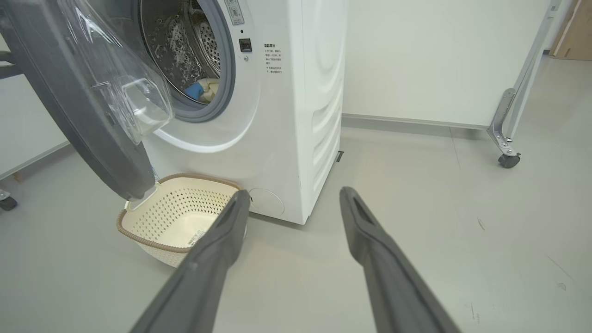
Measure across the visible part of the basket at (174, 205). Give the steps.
Real size ≈ 23.9 cm
Opposite edges: (142, 248), (198, 175)
Apparent size = √((198 − 142)² + (248 − 175)²) = 92 px
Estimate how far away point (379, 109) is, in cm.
103.0
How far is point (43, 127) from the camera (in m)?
0.98
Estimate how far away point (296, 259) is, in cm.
57.4
